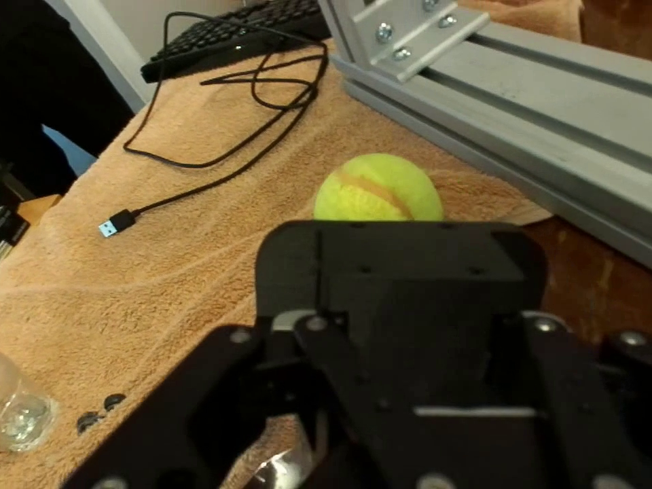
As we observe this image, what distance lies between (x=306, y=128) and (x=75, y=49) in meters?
1.134

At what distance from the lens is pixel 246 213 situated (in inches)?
14.55

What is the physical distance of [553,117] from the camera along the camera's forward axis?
0.260 metres

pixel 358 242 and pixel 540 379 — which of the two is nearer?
pixel 540 379

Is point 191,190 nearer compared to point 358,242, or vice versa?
point 358,242

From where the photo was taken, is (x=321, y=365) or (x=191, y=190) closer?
(x=321, y=365)

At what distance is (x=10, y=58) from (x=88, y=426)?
3.919ft

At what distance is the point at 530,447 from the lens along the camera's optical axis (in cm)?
8.8

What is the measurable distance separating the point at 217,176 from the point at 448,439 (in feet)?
1.195

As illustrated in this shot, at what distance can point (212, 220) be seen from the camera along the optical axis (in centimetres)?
37.7

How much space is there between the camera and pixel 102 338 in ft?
1.118

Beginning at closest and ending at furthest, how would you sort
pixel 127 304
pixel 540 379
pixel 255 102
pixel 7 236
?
pixel 540 379 < pixel 127 304 < pixel 255 102 < pixel 7 236

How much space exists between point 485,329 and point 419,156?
0.693 feet

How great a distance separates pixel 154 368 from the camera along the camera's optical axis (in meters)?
0.297

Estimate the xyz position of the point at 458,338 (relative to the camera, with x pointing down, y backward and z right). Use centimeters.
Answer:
(2.7, -14.2, 3.7)

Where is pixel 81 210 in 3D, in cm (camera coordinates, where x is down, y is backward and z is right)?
(-3.3, -48.4, -24.2)

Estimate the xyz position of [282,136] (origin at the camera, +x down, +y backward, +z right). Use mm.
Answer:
(-90, -414, -37)

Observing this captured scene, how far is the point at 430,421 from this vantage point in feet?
0.305

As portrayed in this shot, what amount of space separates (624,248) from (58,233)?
46.3 cm

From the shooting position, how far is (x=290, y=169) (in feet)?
1.253

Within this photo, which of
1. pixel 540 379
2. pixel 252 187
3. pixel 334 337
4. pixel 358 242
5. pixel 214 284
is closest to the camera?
pixel 540 379

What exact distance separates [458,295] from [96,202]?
437 mm

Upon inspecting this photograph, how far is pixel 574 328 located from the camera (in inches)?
8.96
